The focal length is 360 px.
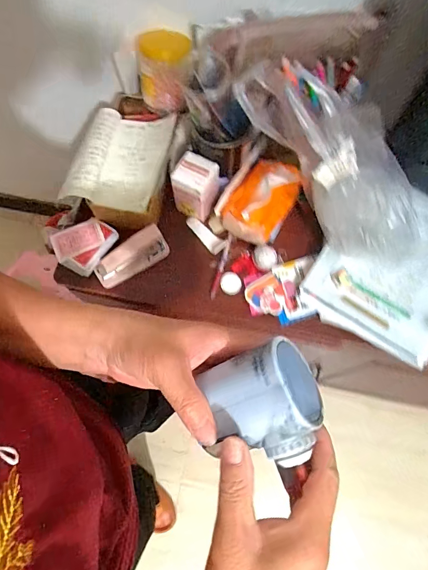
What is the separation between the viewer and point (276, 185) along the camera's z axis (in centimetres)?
56.9

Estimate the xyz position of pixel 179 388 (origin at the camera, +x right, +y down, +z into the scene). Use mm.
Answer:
(-22, 68, 236)

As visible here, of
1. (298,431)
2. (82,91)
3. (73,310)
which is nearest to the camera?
(298,431)

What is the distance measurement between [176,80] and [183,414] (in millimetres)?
543

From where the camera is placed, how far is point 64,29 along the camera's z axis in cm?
63.3

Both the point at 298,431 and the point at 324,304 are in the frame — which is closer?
the point at 298,431

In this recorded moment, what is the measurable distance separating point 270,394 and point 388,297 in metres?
0.439

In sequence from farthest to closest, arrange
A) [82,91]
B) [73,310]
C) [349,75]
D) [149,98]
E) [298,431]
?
1. [82,91]
2. [149,98]
3. [349,75]
4. [73,310]
5. [298,431]

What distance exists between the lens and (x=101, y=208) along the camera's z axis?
0.609 meters

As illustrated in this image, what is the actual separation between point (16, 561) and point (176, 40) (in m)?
0.636

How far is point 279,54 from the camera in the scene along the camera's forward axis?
1.579 ft

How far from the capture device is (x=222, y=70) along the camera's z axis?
19.23 inches

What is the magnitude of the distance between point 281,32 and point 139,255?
37.0 centimetres

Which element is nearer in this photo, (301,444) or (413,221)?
(301,444)

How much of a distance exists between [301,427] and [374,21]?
0.542 m

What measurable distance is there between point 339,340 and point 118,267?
0.390m

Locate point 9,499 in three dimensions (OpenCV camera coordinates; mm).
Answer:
(-99, 104, 176)

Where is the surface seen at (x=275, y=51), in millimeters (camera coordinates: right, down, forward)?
(80, -306, 476)

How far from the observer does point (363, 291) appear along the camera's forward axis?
0.593 meters

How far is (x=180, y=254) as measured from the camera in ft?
2.191

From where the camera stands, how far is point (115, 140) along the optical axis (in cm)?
65.4

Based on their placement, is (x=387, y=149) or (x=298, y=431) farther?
(x=387, y=149)

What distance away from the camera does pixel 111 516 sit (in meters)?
0.299
